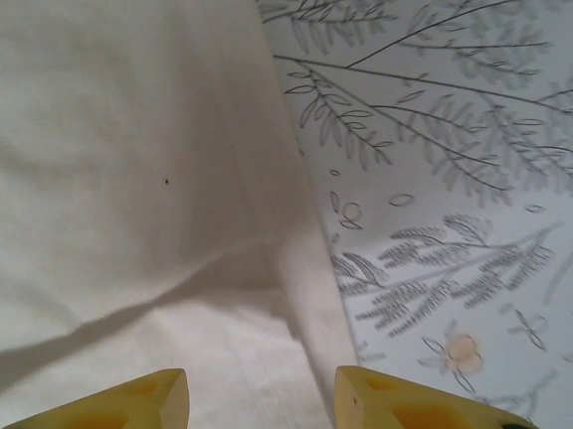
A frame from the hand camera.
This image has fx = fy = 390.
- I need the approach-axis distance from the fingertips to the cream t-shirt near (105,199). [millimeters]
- 41 mm forward.
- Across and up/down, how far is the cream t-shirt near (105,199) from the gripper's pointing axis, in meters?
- It's 0.046 m to the left and 0.033 m up in the gripper's frame.
